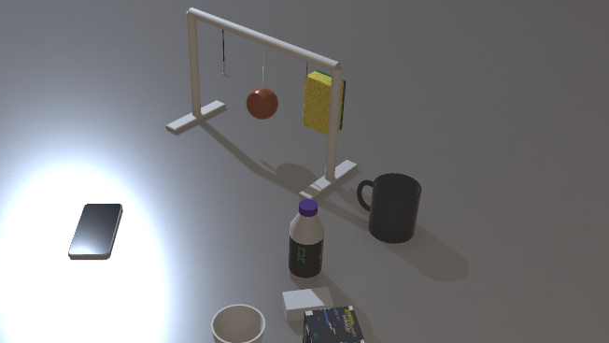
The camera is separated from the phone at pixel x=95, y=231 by 1.22 metres.
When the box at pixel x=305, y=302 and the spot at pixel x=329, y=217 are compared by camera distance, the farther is the spot at pixel x=329, y=217.
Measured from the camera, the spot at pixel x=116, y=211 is 1.27 metres away.
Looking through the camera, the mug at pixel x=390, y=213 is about 1.20 metres away.
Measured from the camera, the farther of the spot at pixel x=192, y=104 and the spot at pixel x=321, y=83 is the spot at pixel x=192, y=104.
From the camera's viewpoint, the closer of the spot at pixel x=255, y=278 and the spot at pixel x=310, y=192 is the spot at pixel x=255, y=278.
